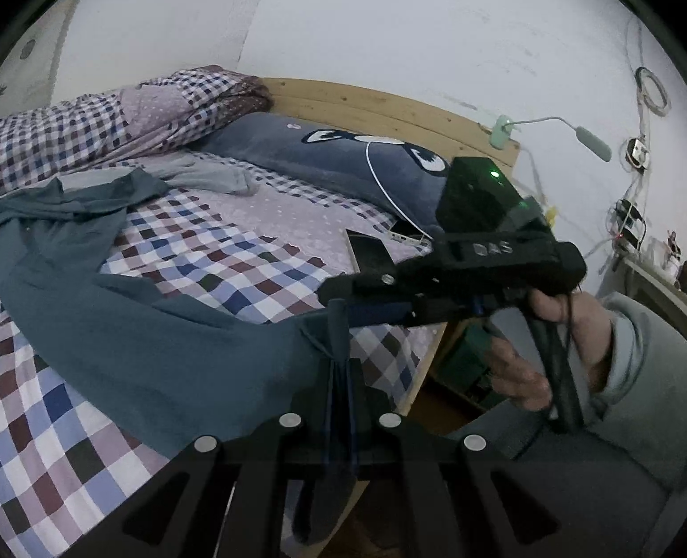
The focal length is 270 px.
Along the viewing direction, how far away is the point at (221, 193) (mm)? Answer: 541 millimeters.
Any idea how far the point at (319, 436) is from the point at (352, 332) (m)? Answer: 0.200 meters.
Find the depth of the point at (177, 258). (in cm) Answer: 30.2 centimeters.
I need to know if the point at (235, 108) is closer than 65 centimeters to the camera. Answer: Nope.
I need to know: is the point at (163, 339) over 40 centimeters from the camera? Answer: Nope.
